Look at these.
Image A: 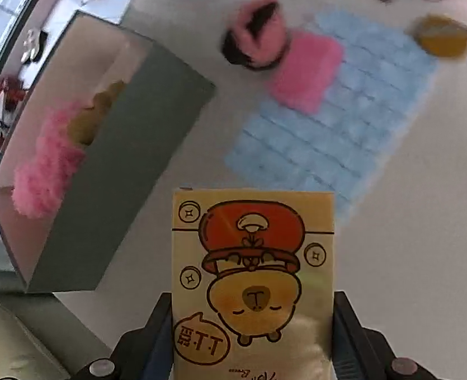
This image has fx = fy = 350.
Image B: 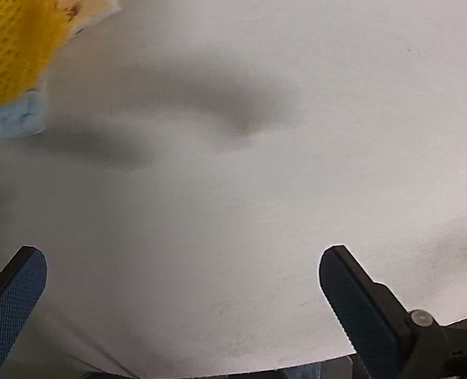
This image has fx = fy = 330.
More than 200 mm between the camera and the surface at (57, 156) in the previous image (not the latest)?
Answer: Yes.
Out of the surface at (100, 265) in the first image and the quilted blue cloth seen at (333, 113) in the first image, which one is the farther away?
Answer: The surface at (100, 265) in the first image.
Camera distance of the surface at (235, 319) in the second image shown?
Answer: 223 mm.
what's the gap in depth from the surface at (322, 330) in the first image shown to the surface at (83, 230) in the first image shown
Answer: 211 mm.
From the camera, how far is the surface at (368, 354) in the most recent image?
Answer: 79 mm.
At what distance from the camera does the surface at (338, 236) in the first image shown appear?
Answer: 255 mm.
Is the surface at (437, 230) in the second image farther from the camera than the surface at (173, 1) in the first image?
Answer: No.
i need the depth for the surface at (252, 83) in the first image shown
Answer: 324 mm.
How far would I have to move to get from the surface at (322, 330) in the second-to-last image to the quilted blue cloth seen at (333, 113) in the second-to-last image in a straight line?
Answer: 212 mm.
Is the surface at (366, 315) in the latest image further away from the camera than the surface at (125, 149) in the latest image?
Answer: No.
